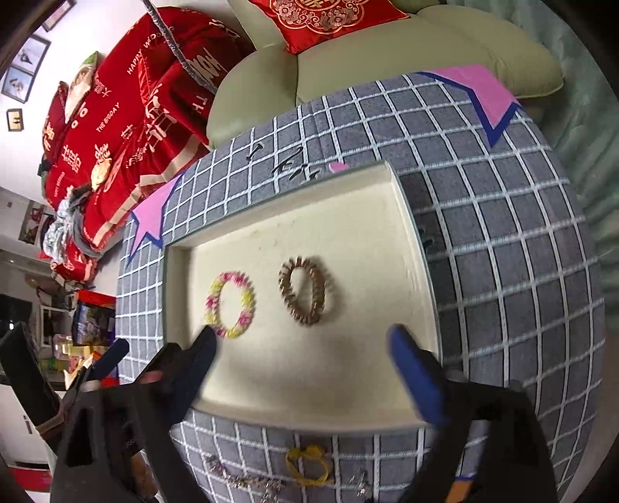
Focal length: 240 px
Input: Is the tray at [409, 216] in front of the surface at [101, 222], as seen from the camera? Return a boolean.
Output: True
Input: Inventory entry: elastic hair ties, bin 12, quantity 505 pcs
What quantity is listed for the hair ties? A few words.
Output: 505 pcs
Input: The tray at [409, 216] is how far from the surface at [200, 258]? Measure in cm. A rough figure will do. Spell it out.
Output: Twenty-five centimetres
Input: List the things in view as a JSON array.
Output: ["tray", "beaded bracelet", "brown coil hair tie", "yellow hair tie", "silver jewelry", "checkered tablecloth", "pink star", "sofa", "red cushion", "red blanket", "picture frames", "curtain", "gripper"]
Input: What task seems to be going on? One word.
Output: Sorting
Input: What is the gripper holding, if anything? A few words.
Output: Nothing, it's empty
